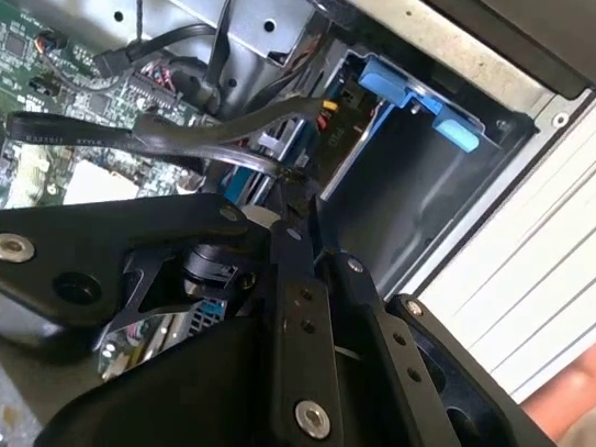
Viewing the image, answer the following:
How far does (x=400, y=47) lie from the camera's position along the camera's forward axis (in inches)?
5.87

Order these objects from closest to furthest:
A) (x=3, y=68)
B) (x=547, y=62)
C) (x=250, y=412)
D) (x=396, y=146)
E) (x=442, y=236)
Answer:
(x=250, y=412) < (x=547, y=62) < (x=442, y=236) < (x=396, y=146) < (x=3, y=68)

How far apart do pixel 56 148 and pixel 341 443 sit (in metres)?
0.31

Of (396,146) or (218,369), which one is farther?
(396,146)

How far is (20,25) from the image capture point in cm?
26.3

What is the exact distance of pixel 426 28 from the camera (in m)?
0.13

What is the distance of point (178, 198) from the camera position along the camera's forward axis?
0.10m

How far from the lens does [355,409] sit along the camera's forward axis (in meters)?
0.08

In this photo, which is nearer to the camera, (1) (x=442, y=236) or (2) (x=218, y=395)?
(2) (x=218, y=395)

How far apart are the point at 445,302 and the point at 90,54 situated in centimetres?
33.8

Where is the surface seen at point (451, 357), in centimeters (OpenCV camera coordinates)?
(3.6, 3.1, 10.1)

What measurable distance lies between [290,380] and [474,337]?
0.39 metres

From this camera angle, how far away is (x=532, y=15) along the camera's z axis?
0.13 metres

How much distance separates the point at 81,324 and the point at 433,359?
0.08 metres

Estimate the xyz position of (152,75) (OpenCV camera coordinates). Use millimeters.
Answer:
(-93, -94, 273)

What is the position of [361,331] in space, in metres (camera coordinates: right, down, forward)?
(0.014, 0.024, 0.095)

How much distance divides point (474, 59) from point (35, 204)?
1.030ft

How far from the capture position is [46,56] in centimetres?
26.6

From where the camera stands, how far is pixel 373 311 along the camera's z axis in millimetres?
98

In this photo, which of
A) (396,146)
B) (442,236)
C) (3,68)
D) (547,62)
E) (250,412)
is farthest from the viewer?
(3,68)

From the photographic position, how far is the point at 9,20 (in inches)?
10.30

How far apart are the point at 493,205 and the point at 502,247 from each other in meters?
0.23
